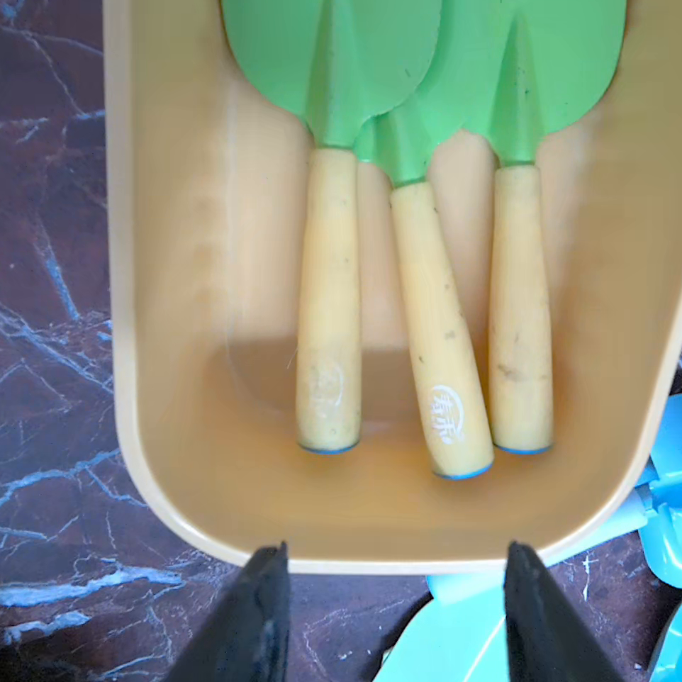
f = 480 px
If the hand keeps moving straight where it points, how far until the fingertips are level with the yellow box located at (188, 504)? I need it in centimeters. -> 4.0 cm.
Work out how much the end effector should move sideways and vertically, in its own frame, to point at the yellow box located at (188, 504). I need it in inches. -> Left: 2.4 in, down: 1.1 in.
